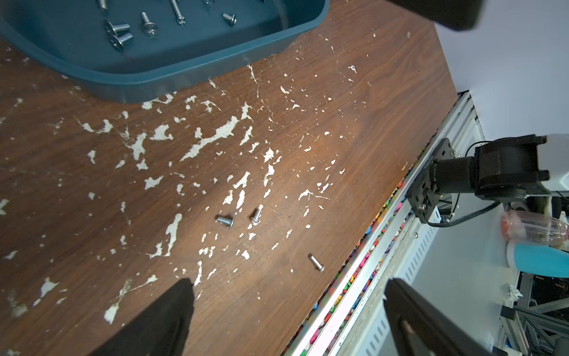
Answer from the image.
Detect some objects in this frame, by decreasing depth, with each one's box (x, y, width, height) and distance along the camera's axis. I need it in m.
- silver metal screw: [141, 12, 17, 24], 0.173 m
- silver metal screw: [111, 32, 22, 20], 0.161 m
- silver metal screw: [104, 20, 26, 16], 0.160 m

